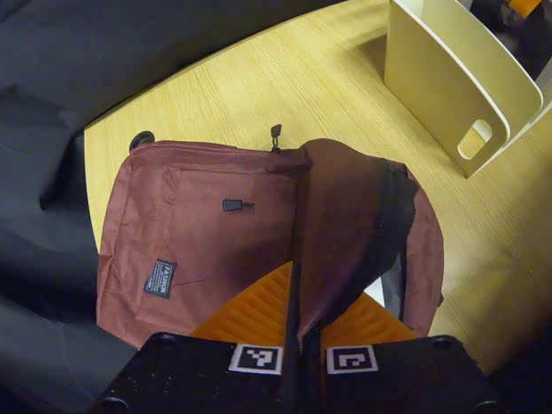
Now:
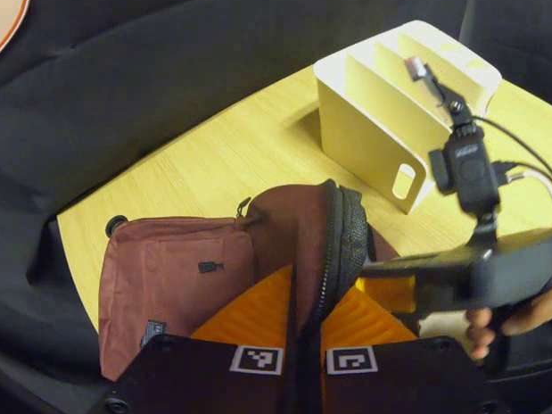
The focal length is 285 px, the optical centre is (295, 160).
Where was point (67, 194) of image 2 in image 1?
[95, 108]
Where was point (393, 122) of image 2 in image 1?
[472, 68]
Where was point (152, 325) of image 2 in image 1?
[160, 265]
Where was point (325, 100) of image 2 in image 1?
[395, 28]
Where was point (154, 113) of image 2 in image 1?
[195, 26]
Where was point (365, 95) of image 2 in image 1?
[447, 32]
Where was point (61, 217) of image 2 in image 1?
[88, 131]
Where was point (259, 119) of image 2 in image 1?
[316, 37]
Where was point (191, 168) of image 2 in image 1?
[232, 87]
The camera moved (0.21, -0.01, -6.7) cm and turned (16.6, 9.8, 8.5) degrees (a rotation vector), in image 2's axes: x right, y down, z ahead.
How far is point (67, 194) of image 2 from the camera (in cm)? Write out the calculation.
In image 1: (95, 108)
Lens distortion: too large to triangulate
Estimated depth ≈ 46.1 cm
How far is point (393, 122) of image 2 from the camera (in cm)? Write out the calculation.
In image 1: (472, 68)
Lens distortion: too large to triangulate
Estimated depth ≈ 45.7 cm
